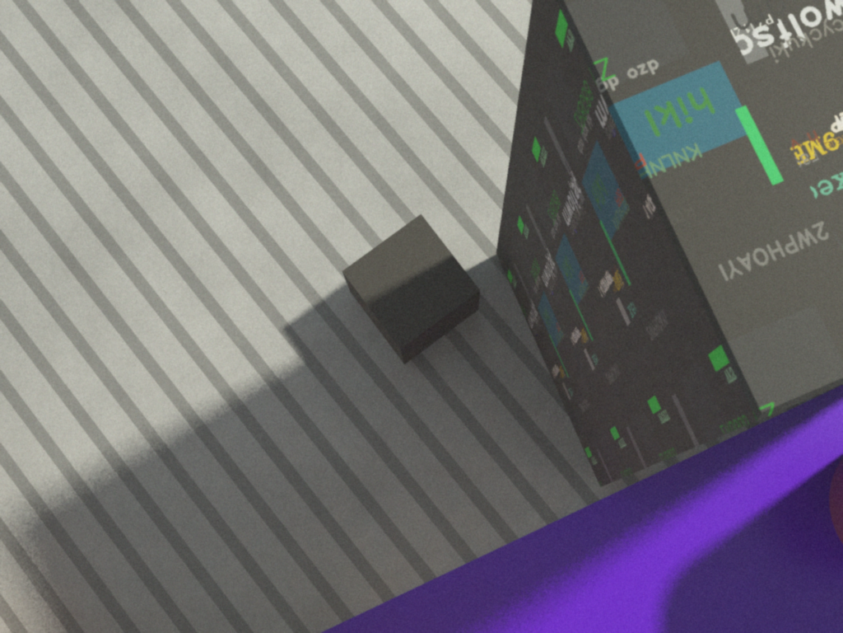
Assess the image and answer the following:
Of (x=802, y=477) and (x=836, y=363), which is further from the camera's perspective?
(x=802, y=477)

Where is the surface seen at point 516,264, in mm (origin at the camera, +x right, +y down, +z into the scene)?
(25, -14, 308)

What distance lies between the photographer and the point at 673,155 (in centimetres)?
16.3

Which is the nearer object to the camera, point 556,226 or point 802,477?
point 556,226

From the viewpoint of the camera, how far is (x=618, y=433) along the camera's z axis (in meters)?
0.26

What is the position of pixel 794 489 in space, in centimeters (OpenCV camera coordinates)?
(10.2, 4.8, 32.3)

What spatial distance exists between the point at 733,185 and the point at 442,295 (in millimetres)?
153

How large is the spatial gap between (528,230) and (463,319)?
0.07m

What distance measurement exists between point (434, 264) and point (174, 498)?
0.10 metres

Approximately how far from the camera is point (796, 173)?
0.532ft

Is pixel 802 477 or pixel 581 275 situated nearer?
pixel 581 275

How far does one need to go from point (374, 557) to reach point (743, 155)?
0.629 ft

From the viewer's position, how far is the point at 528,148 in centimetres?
23.1

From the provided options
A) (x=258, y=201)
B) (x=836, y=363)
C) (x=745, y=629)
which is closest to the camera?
(x=836, y=363)

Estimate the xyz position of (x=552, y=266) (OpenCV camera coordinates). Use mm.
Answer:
(29, -11, 258)

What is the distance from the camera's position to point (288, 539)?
0.32 metres

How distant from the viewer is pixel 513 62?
1.147ft

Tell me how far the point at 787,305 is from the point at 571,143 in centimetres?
5.2

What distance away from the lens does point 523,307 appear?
1.075 feet

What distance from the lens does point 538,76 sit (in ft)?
0.65

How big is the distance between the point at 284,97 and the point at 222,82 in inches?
0.76

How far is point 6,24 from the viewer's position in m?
0.36

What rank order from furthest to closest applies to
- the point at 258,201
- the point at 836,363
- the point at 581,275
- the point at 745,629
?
the point at 258,201, the point at 745,629, the point at 581,275, the point at 836,363
